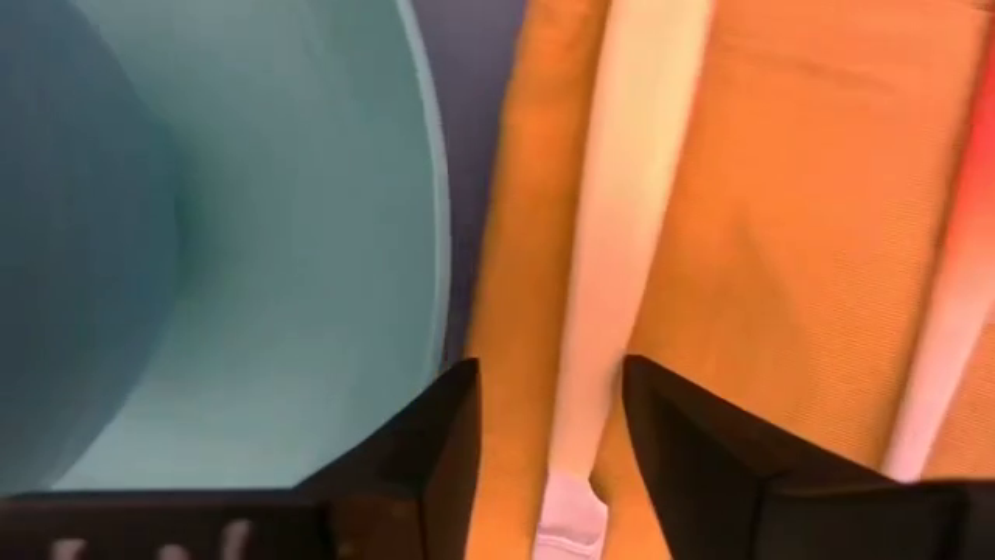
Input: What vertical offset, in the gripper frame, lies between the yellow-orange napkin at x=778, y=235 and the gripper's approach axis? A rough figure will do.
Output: Up: 30 mm
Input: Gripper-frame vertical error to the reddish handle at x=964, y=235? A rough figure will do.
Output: Up: 32 mm
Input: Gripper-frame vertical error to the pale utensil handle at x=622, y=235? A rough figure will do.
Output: Up: 30 mm
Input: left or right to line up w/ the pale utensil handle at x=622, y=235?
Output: Right
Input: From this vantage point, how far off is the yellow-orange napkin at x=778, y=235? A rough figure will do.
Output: 102 mm
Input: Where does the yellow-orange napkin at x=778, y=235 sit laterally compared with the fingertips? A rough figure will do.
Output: Right: 46 mm
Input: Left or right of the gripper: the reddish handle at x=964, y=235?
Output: Right
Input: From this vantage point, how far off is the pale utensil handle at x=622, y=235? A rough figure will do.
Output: 103 mm
